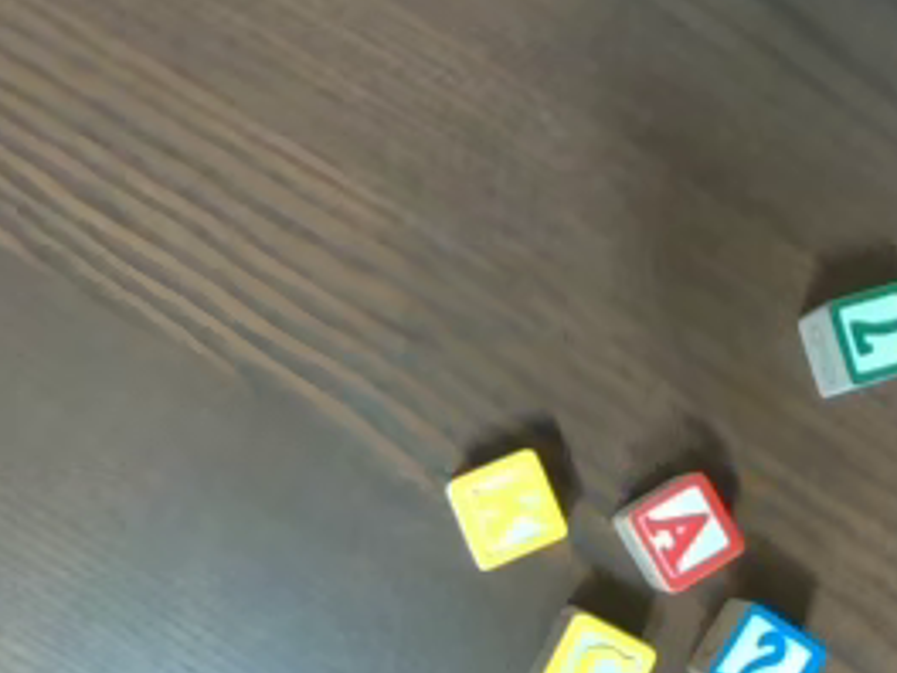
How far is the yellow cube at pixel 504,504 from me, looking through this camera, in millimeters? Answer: Seen from the camera, the yellow cube at pixel 504,504 lies at a depth of 350 millimeters.
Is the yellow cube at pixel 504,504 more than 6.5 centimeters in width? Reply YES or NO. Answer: NO
